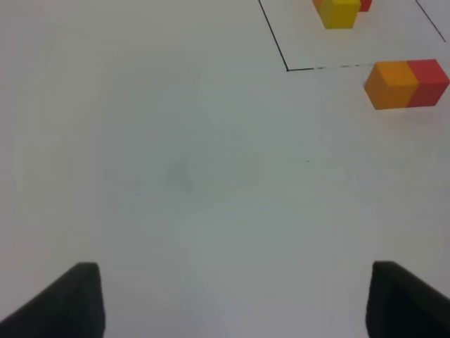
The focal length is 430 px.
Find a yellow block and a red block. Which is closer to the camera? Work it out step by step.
Yellow block: at (338, 13), depth ≈ 58.7 cm
Red block: at (433, 80), depth ≈ 48.6 cm
Compare the depths: 48.6 < 58.7
Answer: red block
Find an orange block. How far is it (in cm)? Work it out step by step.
Location: (391, 86)
Edges: (365, 85), (418, 85)
Size in the image = 418 - 365 = 53 px
Physical size ≈ 6.2 cm
Depth = focal length · physical size / size in the image = 430 · 6.2 / 53 = 50.3 cm
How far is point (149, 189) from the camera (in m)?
0.41
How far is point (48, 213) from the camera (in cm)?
38.8
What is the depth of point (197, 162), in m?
0.44
